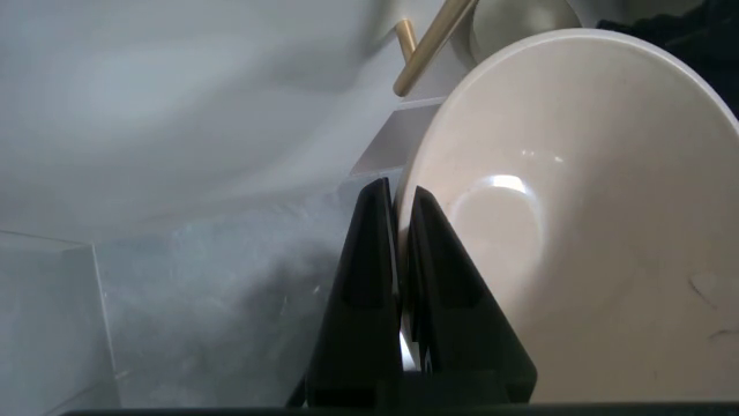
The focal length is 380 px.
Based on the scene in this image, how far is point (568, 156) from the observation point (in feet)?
0.555

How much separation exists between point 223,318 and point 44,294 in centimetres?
26.9

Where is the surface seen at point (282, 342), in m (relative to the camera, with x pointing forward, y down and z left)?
(0.728, 0.251, 0.167)

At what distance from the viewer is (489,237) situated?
175 mm

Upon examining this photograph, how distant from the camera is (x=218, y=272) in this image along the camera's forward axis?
69.9 centimetres

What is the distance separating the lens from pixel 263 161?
0.395m

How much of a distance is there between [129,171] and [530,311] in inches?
12.57

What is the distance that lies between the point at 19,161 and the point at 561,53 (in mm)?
314

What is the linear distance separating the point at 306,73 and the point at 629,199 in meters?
0.185

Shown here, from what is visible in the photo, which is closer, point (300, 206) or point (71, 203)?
point (71, 203)

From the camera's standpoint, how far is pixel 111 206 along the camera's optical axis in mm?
404

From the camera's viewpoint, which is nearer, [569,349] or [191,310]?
[569,349]

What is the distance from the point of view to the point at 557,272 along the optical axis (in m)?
0.178

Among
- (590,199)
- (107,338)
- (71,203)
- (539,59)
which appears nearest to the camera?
(539,59)

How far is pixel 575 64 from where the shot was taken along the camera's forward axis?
13.7 cm

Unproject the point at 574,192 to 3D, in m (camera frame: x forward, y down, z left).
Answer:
(0.175, -0.010, -0.096)

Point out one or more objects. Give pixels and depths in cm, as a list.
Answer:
- large bowl (566,220): 17.8 cm

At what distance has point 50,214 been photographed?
0.373 m
